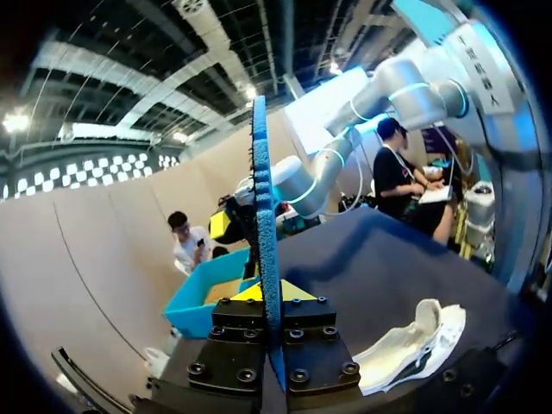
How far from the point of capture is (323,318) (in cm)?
6.9

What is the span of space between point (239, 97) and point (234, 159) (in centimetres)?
401.0

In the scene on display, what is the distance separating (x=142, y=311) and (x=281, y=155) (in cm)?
245.6

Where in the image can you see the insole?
(264,216)

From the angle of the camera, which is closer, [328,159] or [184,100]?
[328,159]

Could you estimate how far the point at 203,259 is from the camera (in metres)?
1.674

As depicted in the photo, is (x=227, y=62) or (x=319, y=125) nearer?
(x=319, y=125)

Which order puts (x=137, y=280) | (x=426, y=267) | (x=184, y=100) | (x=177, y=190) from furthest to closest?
(x=184, y=100), (x=177, y=190), (x=137, y=280), (x=426, y=267)

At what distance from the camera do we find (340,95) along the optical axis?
1.474m

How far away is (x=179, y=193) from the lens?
2.381 metres

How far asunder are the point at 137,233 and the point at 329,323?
2.231m

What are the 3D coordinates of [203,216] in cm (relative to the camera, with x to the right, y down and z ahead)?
(-107.1, 7.4, 259.9)

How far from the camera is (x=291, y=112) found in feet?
6.327

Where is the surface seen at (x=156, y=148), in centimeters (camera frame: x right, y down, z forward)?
(-427.3, -226.2, 533.6)

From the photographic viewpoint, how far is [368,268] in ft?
1.708

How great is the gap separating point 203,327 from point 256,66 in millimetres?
5766

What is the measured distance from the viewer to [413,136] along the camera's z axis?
180.7cm

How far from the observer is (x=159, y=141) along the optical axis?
5082 millimetres
